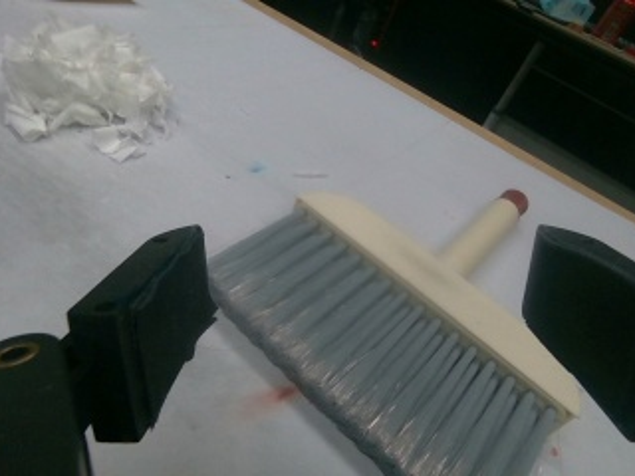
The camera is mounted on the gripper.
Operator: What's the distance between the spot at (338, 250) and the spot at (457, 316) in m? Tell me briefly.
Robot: approx 0.063 meters
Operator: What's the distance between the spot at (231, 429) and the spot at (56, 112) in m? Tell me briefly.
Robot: approx 0.198 meters
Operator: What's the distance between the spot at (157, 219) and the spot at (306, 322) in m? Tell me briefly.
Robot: approx 0.092 meters
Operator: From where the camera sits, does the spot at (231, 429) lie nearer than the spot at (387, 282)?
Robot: Yes.
